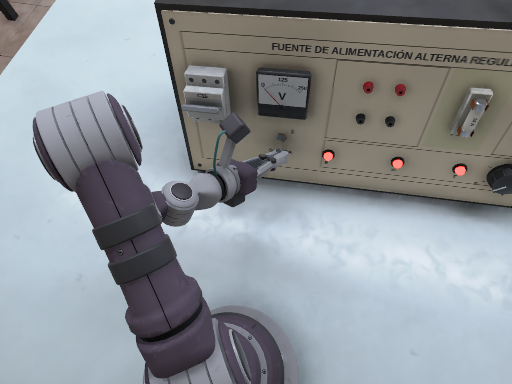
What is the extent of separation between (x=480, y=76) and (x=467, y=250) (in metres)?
0.27

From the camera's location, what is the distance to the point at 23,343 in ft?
1.77

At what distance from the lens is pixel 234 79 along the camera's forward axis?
0.49 meters

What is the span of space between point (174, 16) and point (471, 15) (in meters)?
0.34

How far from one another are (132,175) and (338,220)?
422 mm

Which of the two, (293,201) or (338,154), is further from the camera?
(293,201)

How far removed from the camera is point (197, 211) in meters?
0.62

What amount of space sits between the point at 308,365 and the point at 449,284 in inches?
9.57

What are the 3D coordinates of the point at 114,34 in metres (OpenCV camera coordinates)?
(-0.330, -0.368, 0.835)

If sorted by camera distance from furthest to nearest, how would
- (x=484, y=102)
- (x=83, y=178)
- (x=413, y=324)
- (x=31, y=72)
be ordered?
(x=31, y=72), (x=413, y=324), (x=484, y=102), (x=83, y=178)

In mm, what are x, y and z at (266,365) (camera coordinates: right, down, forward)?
(11, 178, 368)

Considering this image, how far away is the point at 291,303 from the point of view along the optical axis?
1.770 feet

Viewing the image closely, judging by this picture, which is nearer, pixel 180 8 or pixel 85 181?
pixel 85 181

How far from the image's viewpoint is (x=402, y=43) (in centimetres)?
41.8

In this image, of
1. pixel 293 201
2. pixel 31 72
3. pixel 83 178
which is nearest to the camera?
pixel 83 178

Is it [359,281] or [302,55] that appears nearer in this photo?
[302,55]

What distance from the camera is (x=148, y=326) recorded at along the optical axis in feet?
0.76

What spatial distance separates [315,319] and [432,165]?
0.955ft

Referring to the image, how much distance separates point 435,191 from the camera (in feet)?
1.91

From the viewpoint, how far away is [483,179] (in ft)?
1.79

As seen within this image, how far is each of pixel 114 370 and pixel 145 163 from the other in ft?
1.14

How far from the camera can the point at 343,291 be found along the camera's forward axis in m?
0.54

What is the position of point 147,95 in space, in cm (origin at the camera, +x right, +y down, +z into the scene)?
(-22.6, -20.1, 74.4)
